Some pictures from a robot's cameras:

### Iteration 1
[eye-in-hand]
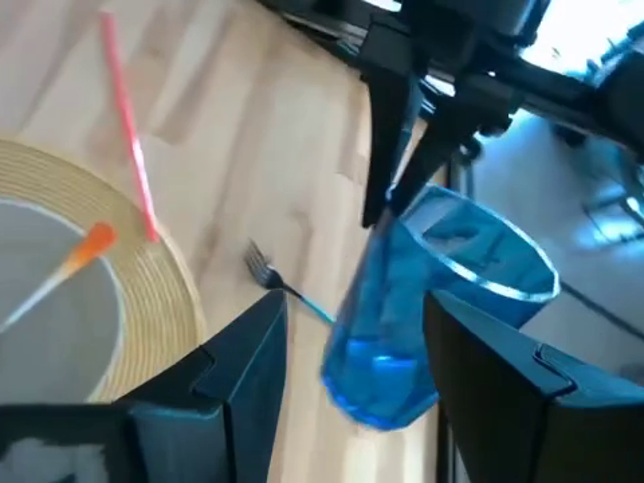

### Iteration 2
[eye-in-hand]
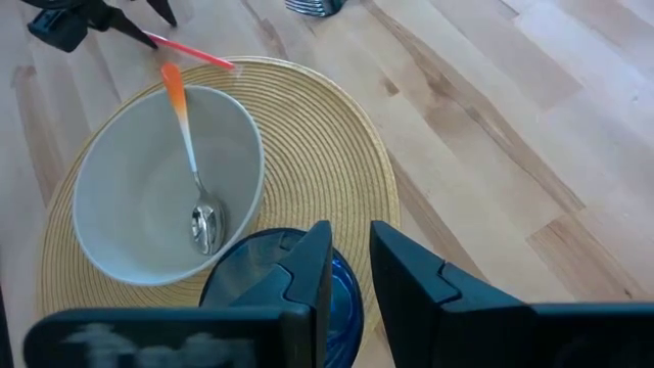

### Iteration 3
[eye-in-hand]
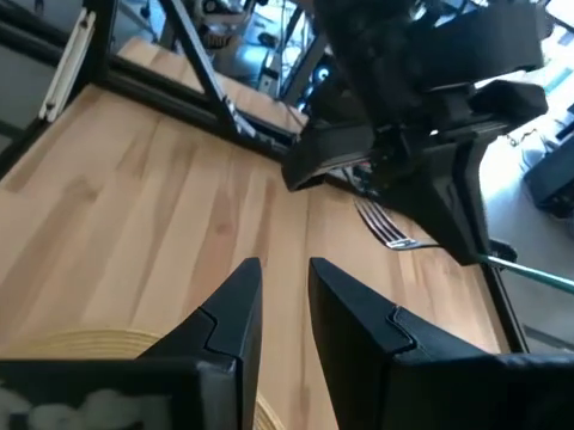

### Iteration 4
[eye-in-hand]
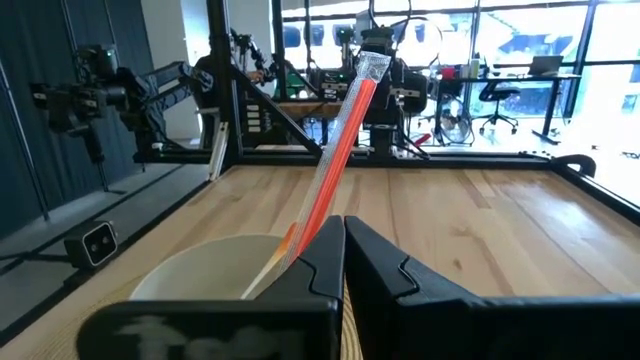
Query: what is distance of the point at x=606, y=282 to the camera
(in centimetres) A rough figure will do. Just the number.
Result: 36
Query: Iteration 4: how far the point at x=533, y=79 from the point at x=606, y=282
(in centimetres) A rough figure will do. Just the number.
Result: 436
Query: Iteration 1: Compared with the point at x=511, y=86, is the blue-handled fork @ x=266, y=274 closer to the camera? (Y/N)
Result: N
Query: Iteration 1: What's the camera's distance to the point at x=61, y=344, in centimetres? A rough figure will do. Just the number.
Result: 34
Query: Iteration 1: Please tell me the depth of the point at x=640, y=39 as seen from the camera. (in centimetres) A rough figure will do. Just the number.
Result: 360
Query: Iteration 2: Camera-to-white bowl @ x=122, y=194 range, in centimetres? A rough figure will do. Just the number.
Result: 31
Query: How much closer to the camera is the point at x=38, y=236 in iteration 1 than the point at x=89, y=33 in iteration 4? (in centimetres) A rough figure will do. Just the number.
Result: 253
